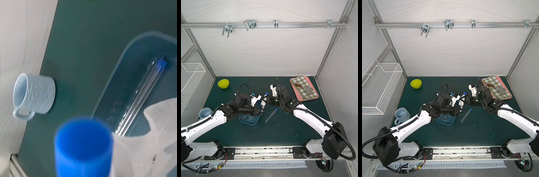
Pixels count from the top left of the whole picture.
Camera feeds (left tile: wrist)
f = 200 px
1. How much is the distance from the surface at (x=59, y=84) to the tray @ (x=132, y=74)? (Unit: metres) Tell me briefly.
The real-world distance between the surface at (x=59, y=84) and the tray @ (x=132, y=74) is approximately 0.27m.
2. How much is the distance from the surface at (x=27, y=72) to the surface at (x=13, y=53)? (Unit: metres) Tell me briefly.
The real-world distance between the surface at (x=27, y=72) and the surface at (x=13, y=53) is approximately 0.08m.
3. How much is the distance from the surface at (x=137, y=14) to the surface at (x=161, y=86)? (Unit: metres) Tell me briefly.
The real-world distance between the surface at (x=137, y=14) and the surface at (x=161, y=86) is approximately 0.16m.
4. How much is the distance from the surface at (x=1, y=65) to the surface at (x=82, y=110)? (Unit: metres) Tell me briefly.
The real-world distance between the surface at (x=1, y=65) and the surface at (x=82, y=110) is approximately 0.33m.
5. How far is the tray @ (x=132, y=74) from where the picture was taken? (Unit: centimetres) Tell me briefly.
Measured from the camera, the tray @ (x=132, y=74) is 35cm away.
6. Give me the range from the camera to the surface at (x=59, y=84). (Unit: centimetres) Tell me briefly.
The surface at (x=59, y=84) is at a depth of 56cm.
